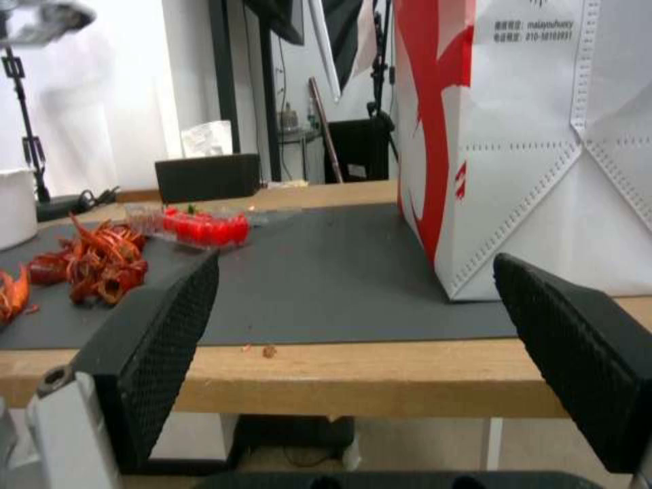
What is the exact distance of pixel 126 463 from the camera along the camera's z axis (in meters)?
0.073

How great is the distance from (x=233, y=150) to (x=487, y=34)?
0.871m

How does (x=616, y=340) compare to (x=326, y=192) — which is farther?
(x=326, y=192)

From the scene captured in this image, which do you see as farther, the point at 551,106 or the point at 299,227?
the point at 299,227

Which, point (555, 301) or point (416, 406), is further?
point (416, 406)

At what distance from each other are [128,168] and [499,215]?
94.1cm

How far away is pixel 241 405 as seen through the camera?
20.8 cm

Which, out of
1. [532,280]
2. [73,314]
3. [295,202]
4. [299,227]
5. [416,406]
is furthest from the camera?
[295,202]

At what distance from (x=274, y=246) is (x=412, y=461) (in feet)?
3.046

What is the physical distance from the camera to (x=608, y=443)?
0.242ft

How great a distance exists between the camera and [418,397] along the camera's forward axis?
7.43 inches

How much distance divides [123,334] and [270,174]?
1376mm

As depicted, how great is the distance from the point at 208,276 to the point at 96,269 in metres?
0.314

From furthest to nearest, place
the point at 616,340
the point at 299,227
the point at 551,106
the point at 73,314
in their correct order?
the point at 299,227 > the point at 73,314 > the point at 551,106 > the point at 616,340

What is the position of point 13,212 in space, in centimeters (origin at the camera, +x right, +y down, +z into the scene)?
(-53.0, -4.2, 54.7)

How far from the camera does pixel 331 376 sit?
19.7 cm

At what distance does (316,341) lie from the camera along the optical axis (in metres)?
0.231

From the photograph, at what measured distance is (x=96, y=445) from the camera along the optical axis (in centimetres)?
6.0

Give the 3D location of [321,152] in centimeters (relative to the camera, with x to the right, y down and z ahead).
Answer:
(-4.6, -62.5, 294.0)

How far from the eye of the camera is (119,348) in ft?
0.245

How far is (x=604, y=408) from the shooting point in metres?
0.074

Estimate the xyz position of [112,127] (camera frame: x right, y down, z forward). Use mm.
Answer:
(-570, -235, 859)

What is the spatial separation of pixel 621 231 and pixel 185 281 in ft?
0.977
